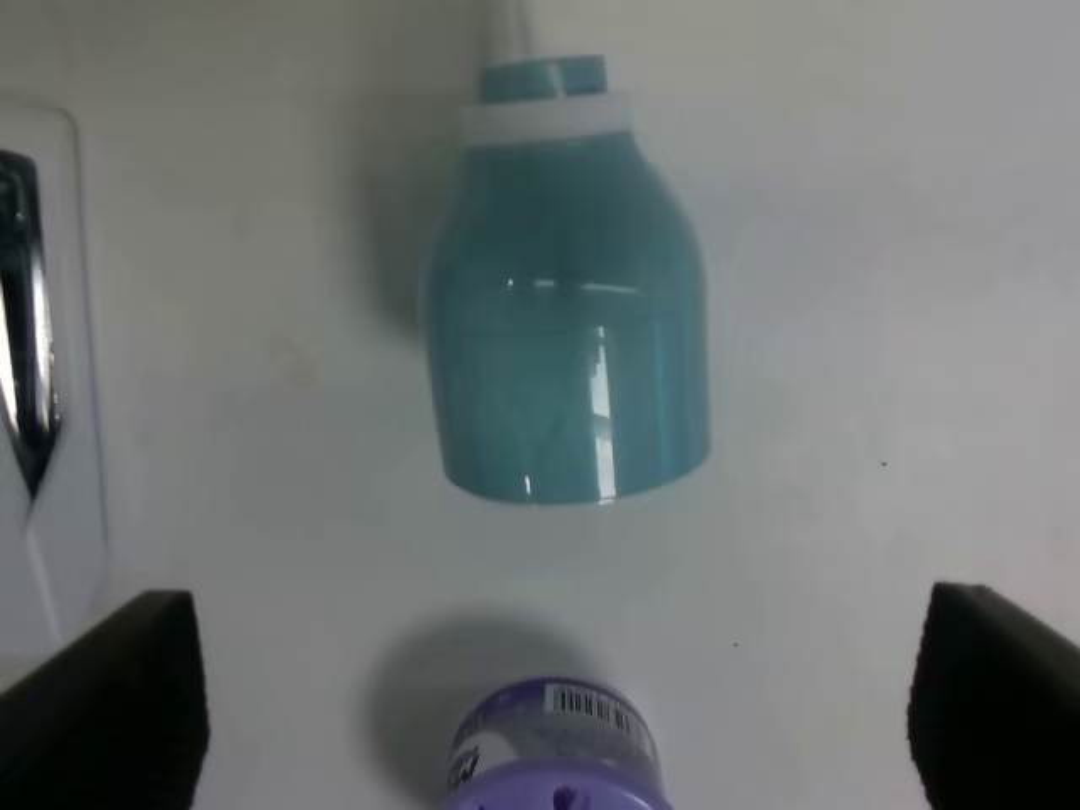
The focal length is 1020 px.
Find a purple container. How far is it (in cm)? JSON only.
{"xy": [549, 743], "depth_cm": 27.1}
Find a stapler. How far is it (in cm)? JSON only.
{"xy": [44, 458], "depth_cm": 26.8}
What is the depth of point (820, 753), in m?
0.319
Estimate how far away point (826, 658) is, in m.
0.310
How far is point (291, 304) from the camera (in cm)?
28.0
